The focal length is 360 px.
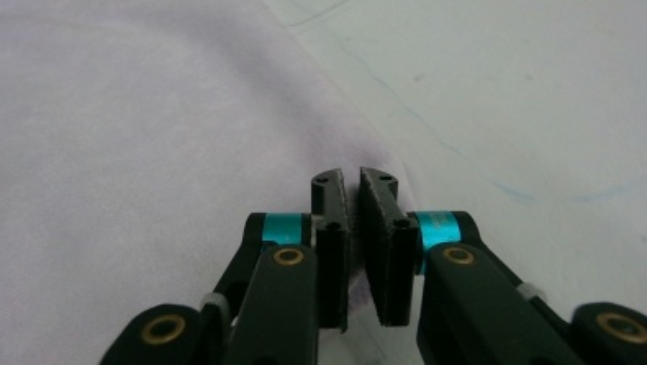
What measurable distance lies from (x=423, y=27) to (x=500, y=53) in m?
0.033

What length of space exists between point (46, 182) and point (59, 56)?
0.080 m

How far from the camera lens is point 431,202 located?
116mm

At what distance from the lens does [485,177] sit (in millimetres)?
119

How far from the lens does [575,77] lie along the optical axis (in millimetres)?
134

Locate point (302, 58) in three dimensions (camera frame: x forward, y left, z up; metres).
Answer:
(0.149, 0.009, 0.052)

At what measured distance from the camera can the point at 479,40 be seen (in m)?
0.146

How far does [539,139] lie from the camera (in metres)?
0.123

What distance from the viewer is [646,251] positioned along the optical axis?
0.339ft

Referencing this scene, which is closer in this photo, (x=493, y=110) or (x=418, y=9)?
(x=493, y=110)

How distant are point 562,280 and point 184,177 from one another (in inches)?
4.82

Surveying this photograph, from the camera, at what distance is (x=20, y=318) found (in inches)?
3.94

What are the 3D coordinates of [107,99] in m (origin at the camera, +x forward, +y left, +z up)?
(0.158, 0.098, 0.038)

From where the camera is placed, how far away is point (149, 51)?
6.58 inches

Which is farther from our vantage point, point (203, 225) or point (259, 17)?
point (259, 17)

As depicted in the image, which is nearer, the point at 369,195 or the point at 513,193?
the point at 369,195

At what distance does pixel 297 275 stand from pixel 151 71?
14.0 centimetres

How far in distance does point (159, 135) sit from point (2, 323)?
0.077 m

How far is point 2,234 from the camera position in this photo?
0.122 meters

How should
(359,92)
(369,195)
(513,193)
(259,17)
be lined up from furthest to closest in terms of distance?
1. (259,17)
2. (359,92)
3. (513,193)
4. (369,195)

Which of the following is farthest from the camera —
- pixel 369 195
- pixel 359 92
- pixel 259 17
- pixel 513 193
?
pixel 259 17

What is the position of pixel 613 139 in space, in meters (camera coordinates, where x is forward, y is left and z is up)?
(0.121, -0.097, 0.014)
